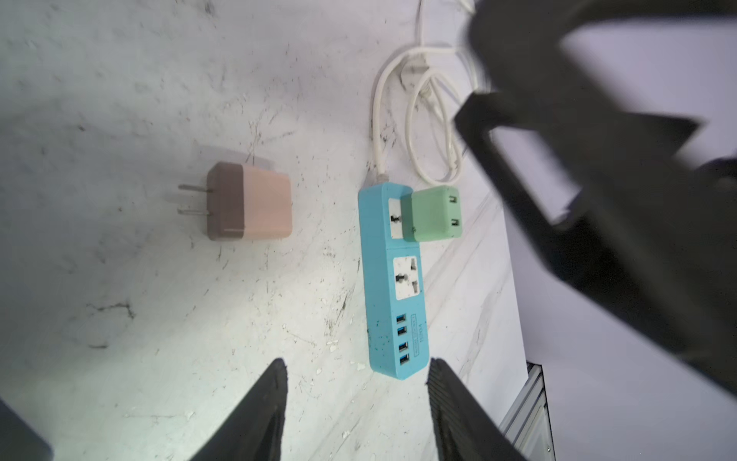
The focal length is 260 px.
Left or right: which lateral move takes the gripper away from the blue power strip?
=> Left.
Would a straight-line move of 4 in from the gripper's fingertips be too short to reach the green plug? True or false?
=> True.
